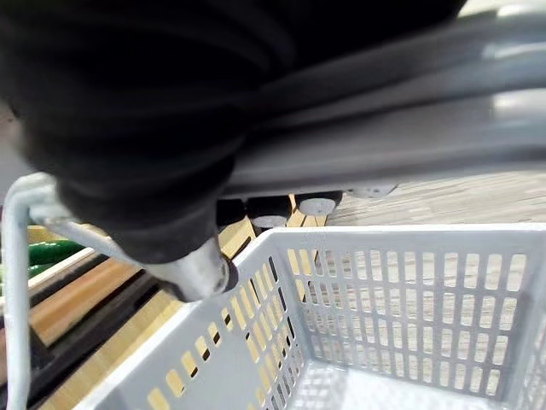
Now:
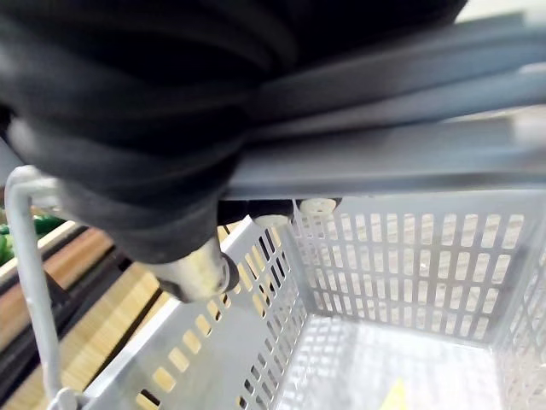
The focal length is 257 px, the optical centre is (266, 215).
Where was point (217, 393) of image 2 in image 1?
out of view
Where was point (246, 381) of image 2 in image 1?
out of view
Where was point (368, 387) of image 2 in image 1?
out of view
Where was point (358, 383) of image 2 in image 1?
out of view
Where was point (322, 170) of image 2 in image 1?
moved
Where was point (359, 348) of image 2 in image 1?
out of view
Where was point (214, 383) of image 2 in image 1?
out of view
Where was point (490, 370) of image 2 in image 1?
out of view
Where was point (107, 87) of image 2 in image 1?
on the gripper
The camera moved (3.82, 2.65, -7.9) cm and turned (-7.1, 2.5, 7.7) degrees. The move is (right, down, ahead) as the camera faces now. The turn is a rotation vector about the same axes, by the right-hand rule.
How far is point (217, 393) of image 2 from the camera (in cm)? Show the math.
In image 1: out of view, so can't triangulate
Depth ≈ 21.0 cm
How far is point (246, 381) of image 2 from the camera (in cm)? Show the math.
In image 1: out of view, so can't triangulate
Depth ≈ 24.6 cm
